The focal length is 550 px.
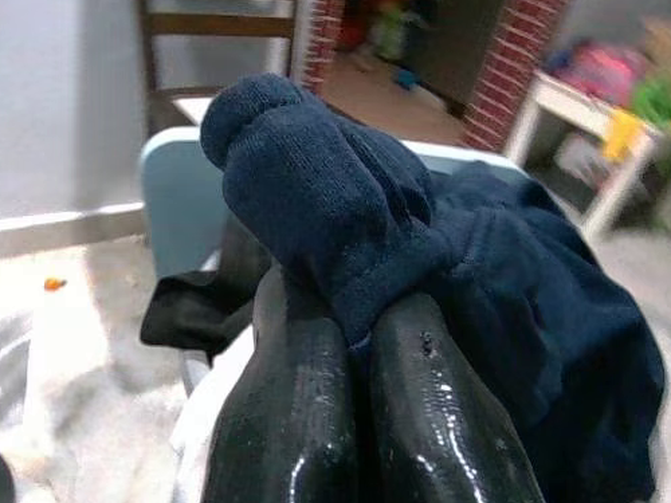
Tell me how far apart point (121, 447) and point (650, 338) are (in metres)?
0.903

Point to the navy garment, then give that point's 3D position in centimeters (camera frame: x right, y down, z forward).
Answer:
[330,199], at (-0.1, -0.8, 8.0)

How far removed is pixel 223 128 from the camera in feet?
0.299

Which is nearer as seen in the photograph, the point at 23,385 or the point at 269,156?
the point at 269,156

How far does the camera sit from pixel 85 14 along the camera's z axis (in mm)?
1062

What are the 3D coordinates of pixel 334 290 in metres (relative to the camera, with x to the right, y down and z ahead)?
(0.000, 0.006, 0.079)

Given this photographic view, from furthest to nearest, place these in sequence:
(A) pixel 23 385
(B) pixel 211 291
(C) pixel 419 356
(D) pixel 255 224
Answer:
(A) pixel 23 385 > (B) pixel 211 291 > (D) pixel 255 224 > (C) pixel 419 356

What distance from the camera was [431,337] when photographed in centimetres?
6.9

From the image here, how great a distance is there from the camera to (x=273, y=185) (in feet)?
0.268

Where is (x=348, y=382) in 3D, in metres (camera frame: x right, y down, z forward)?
(0.001, 0.016, 0.067)

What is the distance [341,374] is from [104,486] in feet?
3.163

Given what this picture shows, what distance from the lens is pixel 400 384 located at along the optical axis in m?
0.063

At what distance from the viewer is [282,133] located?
0.081 m

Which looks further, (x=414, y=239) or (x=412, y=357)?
(x=414, y=239)

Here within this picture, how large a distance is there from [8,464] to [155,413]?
0.813 feet

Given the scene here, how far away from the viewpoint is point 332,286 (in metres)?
0.079

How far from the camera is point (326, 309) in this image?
0.248 ft

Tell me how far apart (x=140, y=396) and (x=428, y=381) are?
106.4 cm
